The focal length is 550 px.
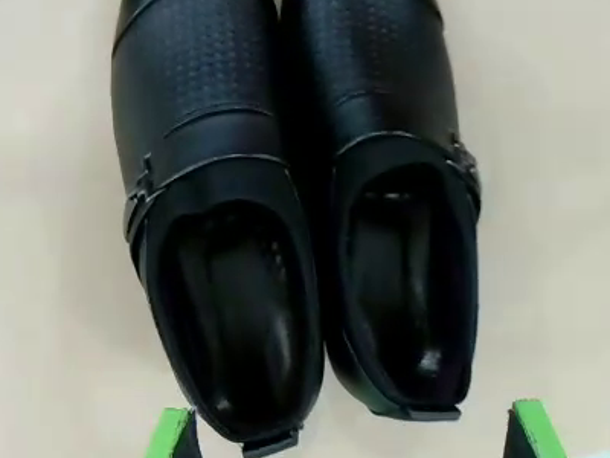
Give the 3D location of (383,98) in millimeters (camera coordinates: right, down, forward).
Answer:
(31, -53, 217)

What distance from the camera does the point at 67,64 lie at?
27.2 centimetres

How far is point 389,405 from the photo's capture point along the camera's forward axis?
21.7 centimetres

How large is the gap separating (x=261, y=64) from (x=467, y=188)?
100 millimetres

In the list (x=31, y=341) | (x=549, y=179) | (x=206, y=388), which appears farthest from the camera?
(x=549, y=179)

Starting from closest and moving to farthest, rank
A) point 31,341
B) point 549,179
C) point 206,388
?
point 206,388, point 31,341, point 549,179

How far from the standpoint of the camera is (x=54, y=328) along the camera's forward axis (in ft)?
0.941

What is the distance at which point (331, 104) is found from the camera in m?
0.222

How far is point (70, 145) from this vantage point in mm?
278

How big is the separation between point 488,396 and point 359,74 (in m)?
0.218

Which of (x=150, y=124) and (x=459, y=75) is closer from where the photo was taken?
(x=150, y=124)

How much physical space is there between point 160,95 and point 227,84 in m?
0.030

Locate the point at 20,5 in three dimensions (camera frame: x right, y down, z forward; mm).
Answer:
(-160, -125, 264)

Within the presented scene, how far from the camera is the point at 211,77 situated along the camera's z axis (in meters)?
0.218

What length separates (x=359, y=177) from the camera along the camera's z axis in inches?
7.83

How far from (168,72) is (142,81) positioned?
0.015m

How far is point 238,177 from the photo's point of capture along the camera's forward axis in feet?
0.634

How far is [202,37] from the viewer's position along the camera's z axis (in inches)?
8.88

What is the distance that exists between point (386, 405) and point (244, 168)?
111 mm

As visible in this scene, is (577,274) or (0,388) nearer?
(0,388)

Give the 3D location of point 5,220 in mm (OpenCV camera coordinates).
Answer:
(-166, -7, 277)

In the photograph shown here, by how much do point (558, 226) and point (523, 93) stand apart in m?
0.085
